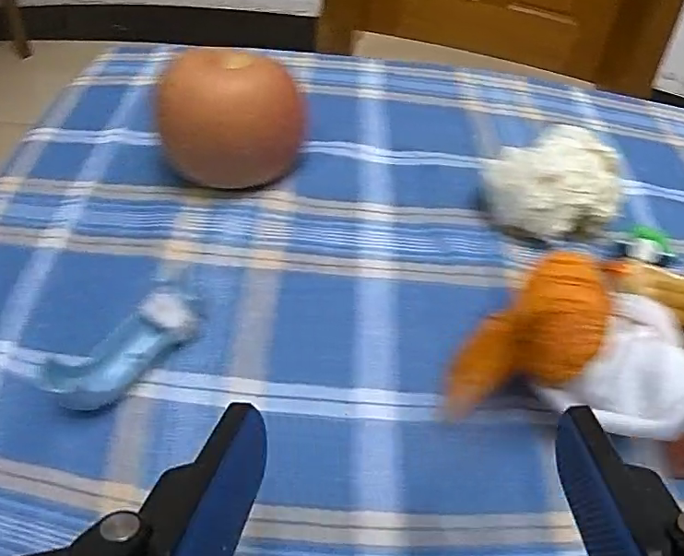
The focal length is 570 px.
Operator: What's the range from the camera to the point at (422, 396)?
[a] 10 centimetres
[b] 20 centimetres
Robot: b
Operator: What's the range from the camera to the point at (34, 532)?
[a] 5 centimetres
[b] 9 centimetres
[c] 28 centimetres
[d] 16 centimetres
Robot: d
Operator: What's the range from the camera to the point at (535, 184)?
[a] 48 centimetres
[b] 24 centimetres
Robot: b
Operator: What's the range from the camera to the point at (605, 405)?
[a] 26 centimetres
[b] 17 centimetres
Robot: b
